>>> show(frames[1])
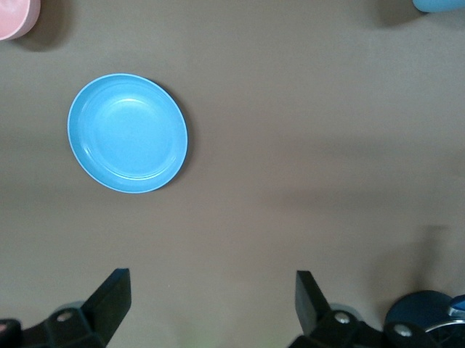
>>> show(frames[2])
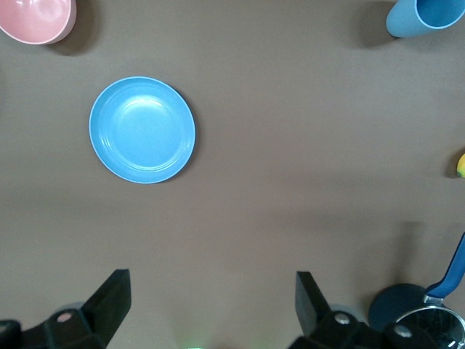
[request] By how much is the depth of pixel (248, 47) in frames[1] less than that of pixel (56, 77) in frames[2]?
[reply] 0.086 m
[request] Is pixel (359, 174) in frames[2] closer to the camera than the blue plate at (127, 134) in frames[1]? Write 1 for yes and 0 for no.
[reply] 0
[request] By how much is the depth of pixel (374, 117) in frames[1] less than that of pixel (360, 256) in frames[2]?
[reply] 0.142 m
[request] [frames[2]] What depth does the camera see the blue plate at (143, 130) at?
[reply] 0.538 m
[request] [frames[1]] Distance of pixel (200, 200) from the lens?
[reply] 0.515 m
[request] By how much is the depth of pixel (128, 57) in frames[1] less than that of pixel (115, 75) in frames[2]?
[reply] 0.076 m
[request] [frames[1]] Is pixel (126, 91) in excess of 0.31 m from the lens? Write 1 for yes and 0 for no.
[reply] 1
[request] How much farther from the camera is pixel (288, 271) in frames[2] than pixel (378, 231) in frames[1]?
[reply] 0.088 m
